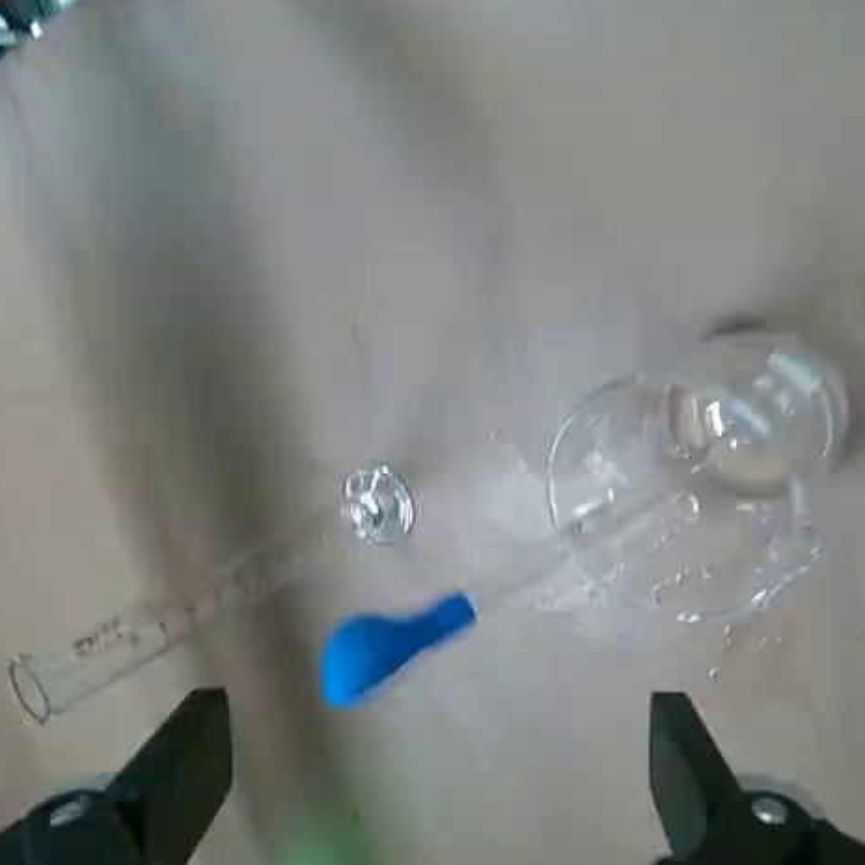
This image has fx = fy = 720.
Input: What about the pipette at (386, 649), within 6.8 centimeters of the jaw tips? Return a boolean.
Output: false
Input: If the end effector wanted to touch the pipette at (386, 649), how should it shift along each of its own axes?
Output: left by 3.0 centimeters, down by 3.7 centimeters, forward by 11.8 centimeters
